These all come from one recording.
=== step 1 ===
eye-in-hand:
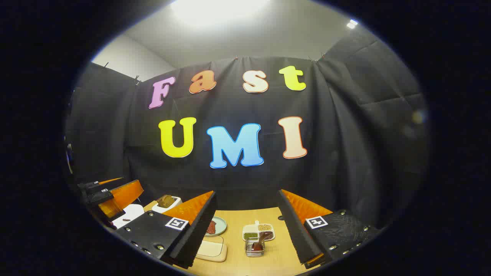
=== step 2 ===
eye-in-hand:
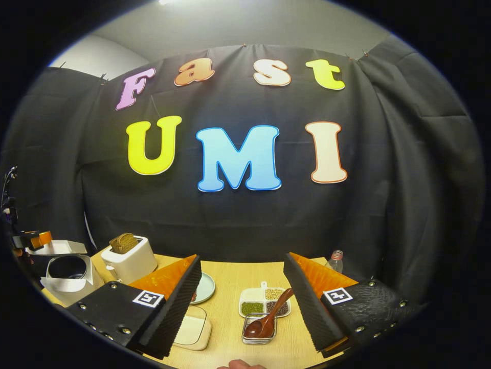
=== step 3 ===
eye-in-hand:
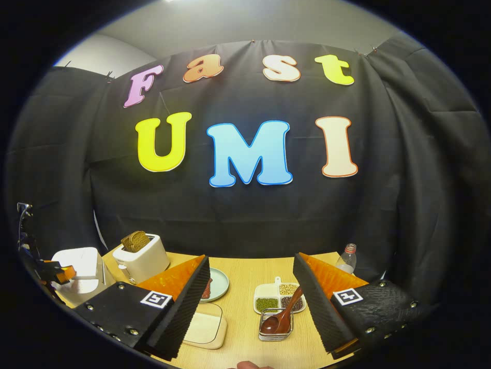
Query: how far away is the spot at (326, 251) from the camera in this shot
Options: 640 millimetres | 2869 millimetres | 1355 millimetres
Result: 640 millimetres
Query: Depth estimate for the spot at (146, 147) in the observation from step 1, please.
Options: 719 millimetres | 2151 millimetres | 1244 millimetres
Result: 719 millimetres
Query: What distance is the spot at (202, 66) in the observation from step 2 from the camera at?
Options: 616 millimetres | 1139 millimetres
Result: 616 millimetres
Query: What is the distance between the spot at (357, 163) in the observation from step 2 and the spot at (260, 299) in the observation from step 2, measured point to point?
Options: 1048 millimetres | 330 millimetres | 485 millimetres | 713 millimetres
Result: 713 millimetres
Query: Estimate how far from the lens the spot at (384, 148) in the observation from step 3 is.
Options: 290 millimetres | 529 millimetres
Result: 529 millimetres
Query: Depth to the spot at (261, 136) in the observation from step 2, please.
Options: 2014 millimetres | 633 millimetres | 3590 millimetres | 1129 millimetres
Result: 633 millimetres
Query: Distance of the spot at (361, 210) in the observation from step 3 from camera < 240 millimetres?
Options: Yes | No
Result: No
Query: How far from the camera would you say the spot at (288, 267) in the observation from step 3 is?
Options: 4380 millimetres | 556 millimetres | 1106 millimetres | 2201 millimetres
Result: 556 millimetres
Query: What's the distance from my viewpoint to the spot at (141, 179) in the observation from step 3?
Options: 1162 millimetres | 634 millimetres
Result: 634 millimetres
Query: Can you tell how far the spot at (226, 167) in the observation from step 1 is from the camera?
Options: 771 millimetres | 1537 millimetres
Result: 771 millimetres
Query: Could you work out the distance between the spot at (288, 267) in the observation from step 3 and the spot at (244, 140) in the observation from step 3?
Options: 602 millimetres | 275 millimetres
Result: 602 millimetres
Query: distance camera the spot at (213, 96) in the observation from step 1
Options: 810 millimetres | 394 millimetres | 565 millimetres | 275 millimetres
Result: 810 millimetres
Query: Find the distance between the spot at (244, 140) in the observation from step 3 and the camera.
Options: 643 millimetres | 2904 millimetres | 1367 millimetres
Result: 643 millimetres
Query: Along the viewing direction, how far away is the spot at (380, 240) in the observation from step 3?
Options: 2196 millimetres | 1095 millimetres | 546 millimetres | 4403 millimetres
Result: 546 millimetres
